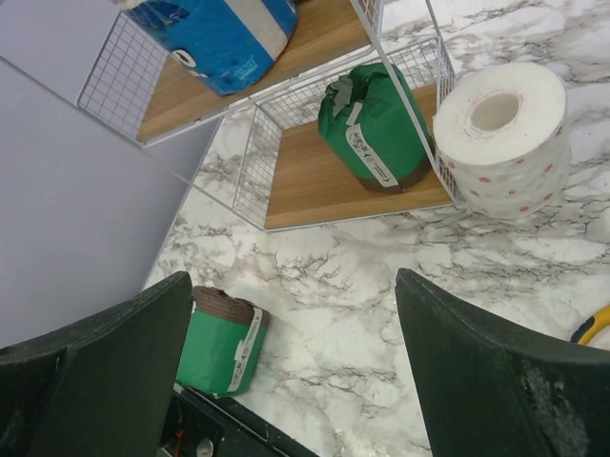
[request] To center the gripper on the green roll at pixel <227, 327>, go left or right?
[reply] left
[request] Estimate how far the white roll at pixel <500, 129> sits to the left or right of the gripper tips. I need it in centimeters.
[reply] 17.9 cm right
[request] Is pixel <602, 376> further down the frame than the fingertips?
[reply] yes
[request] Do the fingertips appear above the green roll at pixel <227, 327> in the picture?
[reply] yes
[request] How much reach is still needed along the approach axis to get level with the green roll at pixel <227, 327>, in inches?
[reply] ~4.9 in
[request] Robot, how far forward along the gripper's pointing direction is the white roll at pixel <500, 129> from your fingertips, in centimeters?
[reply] ~19.8 cm
